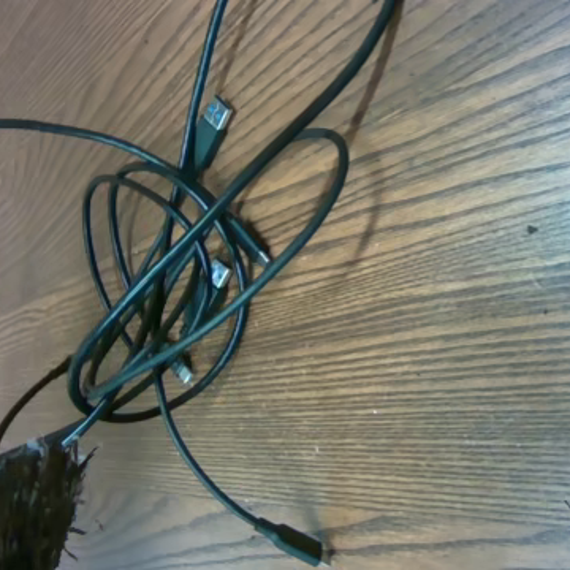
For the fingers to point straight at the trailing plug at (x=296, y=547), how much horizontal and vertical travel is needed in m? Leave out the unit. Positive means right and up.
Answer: [-0.021, -0.153]
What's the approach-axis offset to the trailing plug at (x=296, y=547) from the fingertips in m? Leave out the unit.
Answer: 0.104
